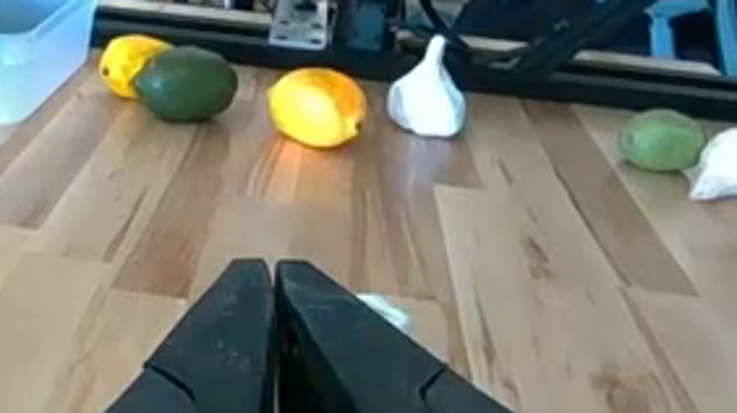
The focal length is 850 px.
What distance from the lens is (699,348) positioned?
1.460ft

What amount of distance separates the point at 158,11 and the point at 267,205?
372 mm

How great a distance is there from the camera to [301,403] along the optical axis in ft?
0.282

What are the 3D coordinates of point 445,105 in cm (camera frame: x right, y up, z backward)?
(5.3, 7.4, -63.7)

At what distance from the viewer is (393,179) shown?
567 mm

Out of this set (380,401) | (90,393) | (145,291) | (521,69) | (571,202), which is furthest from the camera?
(521,69)

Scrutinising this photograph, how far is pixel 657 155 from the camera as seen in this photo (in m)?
0.634

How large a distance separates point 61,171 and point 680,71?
574mm

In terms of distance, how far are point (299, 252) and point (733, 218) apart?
0.965ft

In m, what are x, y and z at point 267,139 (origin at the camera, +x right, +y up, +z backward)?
(-0.072, 0.047, -0.595)

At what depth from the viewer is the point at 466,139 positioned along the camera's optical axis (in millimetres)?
650

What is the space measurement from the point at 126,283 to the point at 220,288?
13.02 inches

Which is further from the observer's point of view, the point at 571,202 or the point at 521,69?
the point at 521,69

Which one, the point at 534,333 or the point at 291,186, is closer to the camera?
the point at 534,333

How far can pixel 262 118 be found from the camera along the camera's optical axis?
2.066ft

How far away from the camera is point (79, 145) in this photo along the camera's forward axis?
1.770 ft

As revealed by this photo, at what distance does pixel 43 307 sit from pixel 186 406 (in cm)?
34.2

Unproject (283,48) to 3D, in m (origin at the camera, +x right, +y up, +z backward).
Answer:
(-0.075, 0.138, -0.734)

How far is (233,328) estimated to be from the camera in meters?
0.082

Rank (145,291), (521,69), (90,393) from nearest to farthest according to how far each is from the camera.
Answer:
1. (90,393)
2. (145,291)
3. (521,69)

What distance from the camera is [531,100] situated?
0.753m

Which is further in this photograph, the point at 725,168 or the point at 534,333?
the point at 725,168

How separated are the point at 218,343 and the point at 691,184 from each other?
0.583 meters
